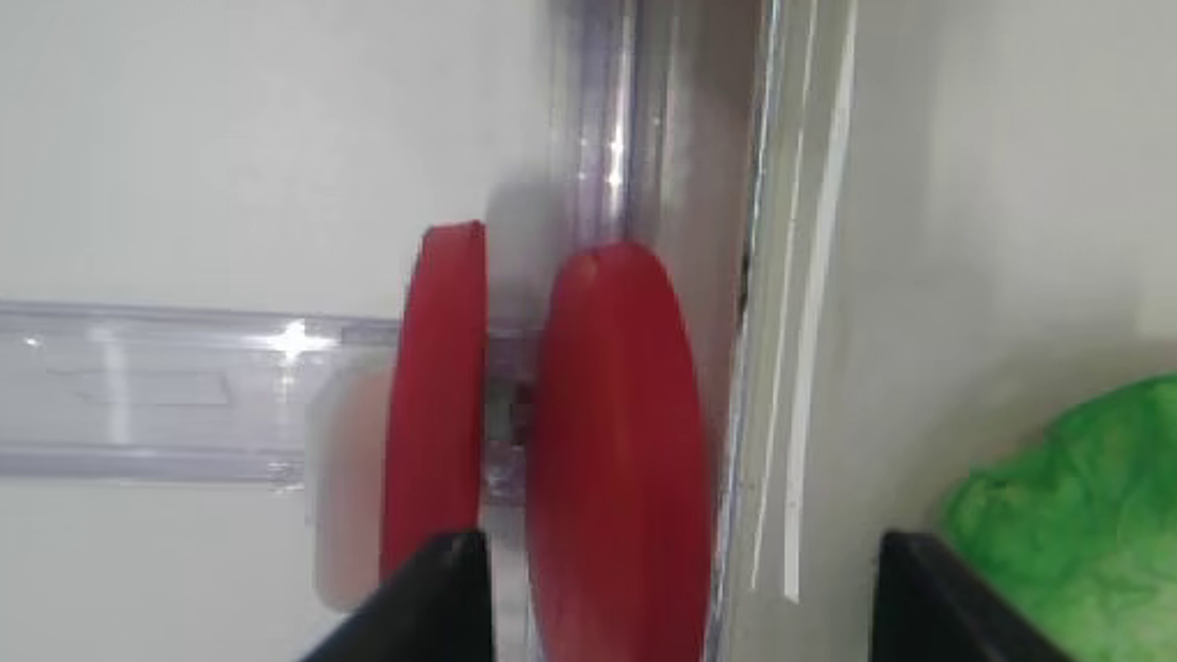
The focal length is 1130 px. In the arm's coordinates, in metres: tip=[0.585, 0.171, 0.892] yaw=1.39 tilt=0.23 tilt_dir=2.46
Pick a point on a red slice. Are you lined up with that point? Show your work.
Red slice: at (619, 517)
Spot straight below the gripper: (655, 480)
Gap right in the picture ≈ -0.005 m
Gap up in the picture ≈ -0.006 m
Picture right, in the arm's axes = (cos(yaw), sin(yaw)) = (cos(1.39), sin(1.39)) = (0.180, 0.984)
Picture up, in the arm's axes = (-sin(yaw), cos(yaw)) = (-0.984, 0.180)
Move = gap right × picture right + gap up × picture up = -0.005 × (0.180, 0.984) + (-0.006) × (-0.984, 0.180) = (0.005, -0.006) m
New position = tip + move = (0.585, 0.171) + (0.005, -0.006) = (0.590, 0.165) m
Distance to move = √(0.005² + (-0.006)²) = 0.008 m
Lined up (within 0.02 m)? 0.008 < 0.02, so yes
